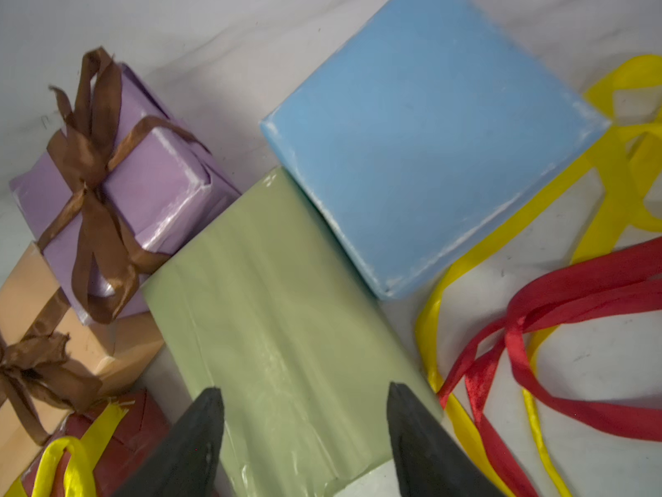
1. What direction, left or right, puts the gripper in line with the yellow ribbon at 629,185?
right
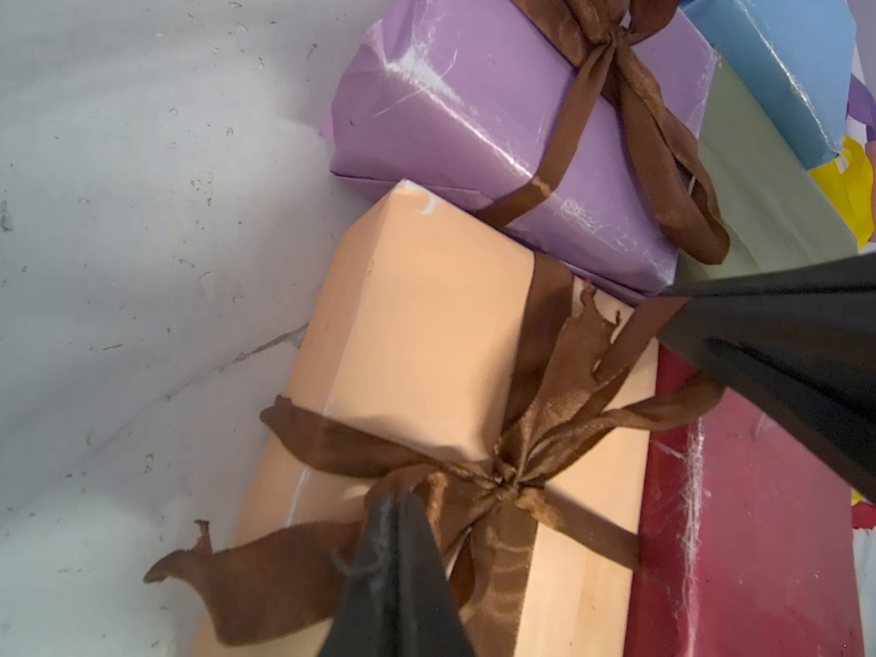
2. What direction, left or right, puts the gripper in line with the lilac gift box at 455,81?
right
